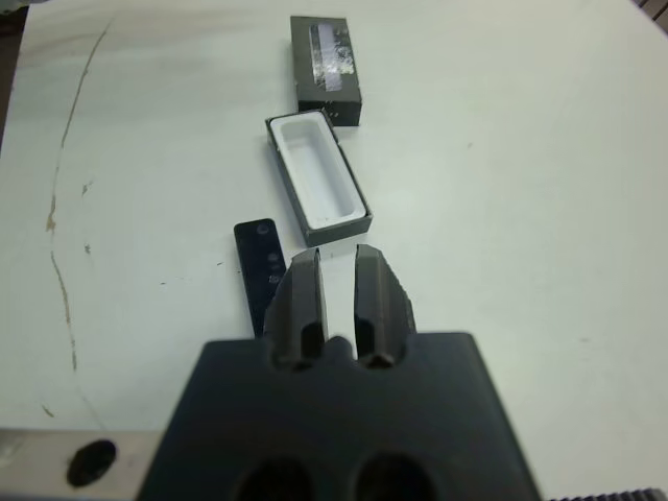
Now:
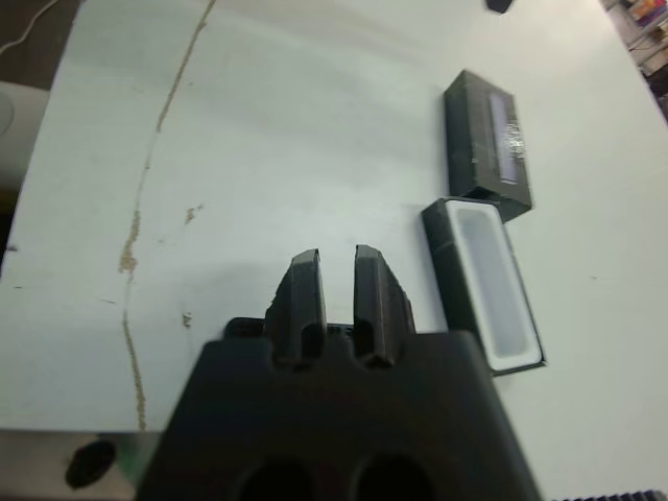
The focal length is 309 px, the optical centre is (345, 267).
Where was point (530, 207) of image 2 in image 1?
[360, 102]
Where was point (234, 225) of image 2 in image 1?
[114, 187]
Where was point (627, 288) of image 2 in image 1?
[523, 144]
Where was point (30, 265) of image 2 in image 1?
[1, 239]
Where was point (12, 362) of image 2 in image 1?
out of view
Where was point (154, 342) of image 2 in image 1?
[70, 264]
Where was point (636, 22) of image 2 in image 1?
out of view
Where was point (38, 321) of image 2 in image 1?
[8, 266]
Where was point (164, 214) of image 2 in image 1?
[69, 193]
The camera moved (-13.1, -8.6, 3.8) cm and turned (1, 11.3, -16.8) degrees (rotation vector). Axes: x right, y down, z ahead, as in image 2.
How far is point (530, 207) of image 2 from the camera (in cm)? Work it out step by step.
Same point in image 1: (360, 102)
Lens distortion: small
Without the rotation = (360, 102) rotated by (-1, -11.3, 16.8) degrees = (346, 112)
Shift in x = 346 - 530 = -184 px
Pixels from centre = 346 - 345 = 1 px
Depth = (focal length · move right - pixels from centre · move ahead) / shift = (309 · (-13.1) - 1 · 3.8) / (-184) = (-4047.9 - 3.8) / (-184) = -4051.7 / (-184) = 22.0 cm
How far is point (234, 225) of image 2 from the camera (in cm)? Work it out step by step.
Same point in image 1: (114, 187)
Lens distortion: small
Without the rotation = (114, 187) rotated by (-1, -11.3, 16.8) degrees = (46, 94)
Shift in x = 46 - 234 = -188 px
Pixels from centre = 46 - 345 = -299 px
Depth = (focal length · move right - pixels from centre · move ahead) / shift = (309 · (-13.1) - (-299) · 3.8) / (-188) = (-4047.9 - (-1136.2)) / (-188) = -2911.7 / (-188) = 15.5 cm
